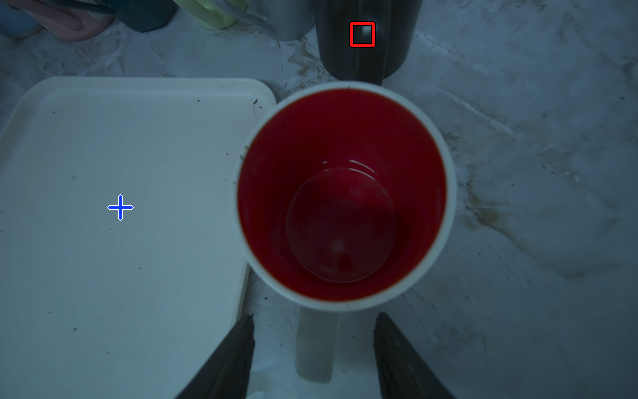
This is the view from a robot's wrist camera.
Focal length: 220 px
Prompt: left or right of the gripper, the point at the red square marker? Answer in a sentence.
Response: In this image, the point at the red square marker sits on the gripper's right.

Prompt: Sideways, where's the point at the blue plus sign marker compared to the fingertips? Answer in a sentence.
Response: The lateral move that lines the hand up with the point at the blue plus sign marker is 15.8 centimetres left.

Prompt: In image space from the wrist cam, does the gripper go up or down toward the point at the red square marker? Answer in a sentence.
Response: From the wrist cam's viewpoint, getting the tool on the point at the red square marker means going up.

